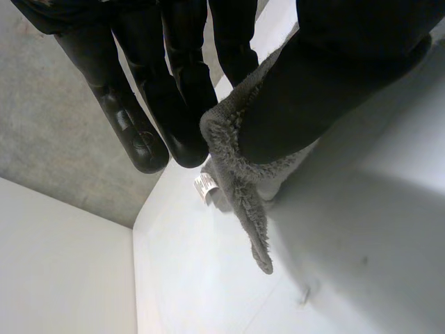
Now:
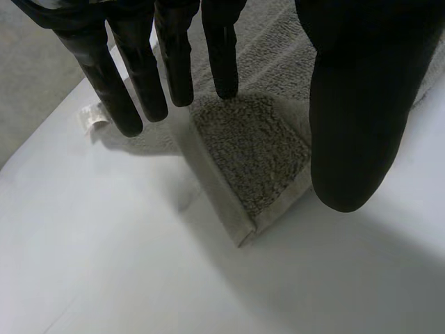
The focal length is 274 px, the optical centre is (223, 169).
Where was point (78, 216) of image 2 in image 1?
[205, 284]
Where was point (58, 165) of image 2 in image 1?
[179, 226]
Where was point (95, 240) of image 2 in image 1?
[225, 314]
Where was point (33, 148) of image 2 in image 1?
[156, 204]
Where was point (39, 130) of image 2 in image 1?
[158, 186]
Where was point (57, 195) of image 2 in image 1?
[184, 258]
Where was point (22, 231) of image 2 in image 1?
[161, 287]
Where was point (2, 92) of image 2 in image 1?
[129, 161]
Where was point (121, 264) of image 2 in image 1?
out of view
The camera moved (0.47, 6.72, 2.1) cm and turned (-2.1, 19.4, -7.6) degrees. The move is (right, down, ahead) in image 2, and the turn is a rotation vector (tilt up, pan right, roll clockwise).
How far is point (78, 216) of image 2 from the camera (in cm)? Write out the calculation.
Same point in image 1: (205, 284)
Lens distortion: small
Corrected for the turn = (205, 284) rotated by (2.1, -19.4, 7.6) degrees = (91, 272)
Shift in y = 272 - 216 = 56 px
Pixels from centre = 272 - 169 = 103 px
Depth = (focal length * move down - pixels from centre * move ahead) / shift = (274 * 6.72 - 103 * 2.1) / 56 = (1841.28 - 216.3) / 56 = 1624.98 / 56 = 29.0 cm
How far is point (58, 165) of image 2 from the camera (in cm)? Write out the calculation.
Same point in image 1: (179, 226)
Lens distortion: small
Corrected for the turn = (179, 226) rotated by (2.1, -19.4, 7.6) degrees = (67, 208)
Shift in y = 208 - 165 = 43 px
Pixels from centre = 208 - 169 = 39 px
Depth = (focal length * move down - pixels from centre * move ahead) / shift = (274 * 6.72 - 39 * 2.1) / 43 = (1841.28 - 81.9) / 43 = 1759.38 / 43 = 40.9 cm
